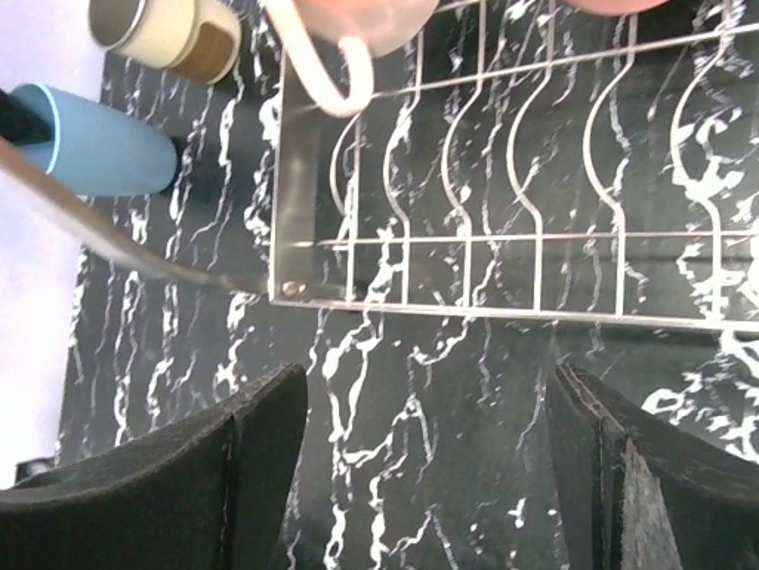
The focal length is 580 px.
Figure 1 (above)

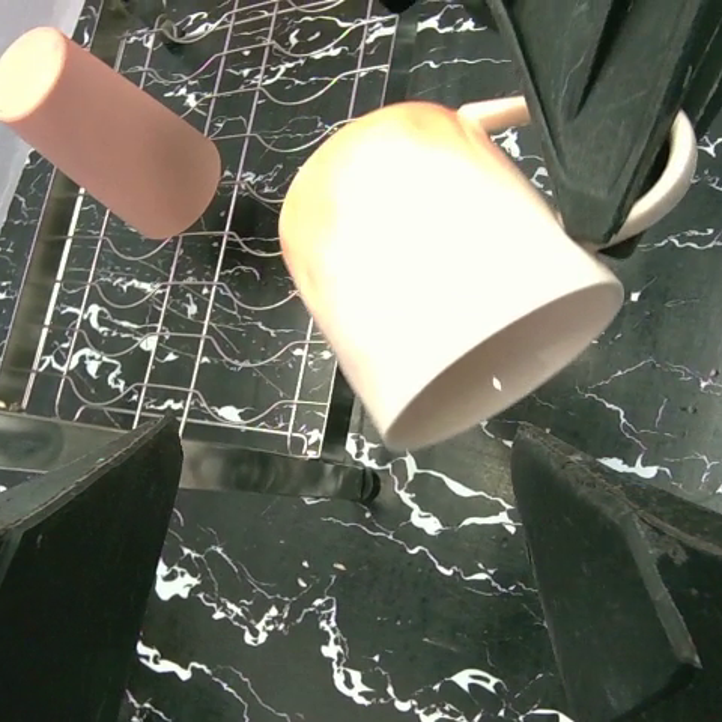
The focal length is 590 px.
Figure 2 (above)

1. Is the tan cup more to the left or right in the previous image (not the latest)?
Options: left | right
left
